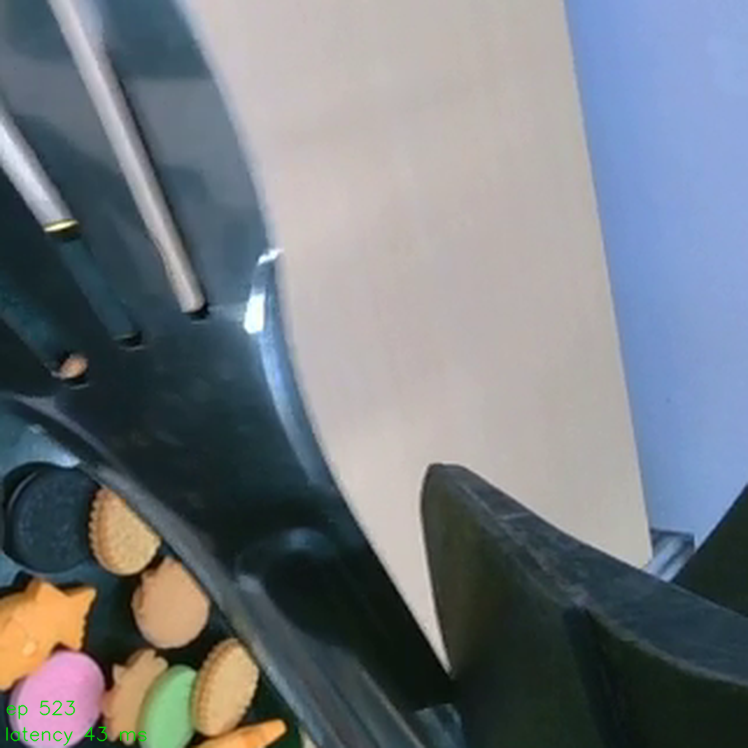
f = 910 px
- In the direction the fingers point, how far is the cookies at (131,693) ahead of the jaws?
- Around 6.9 centimetres to go.
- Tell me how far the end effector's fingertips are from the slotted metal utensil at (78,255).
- Roughly 5.5 centimetres.
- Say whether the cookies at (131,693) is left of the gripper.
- yes
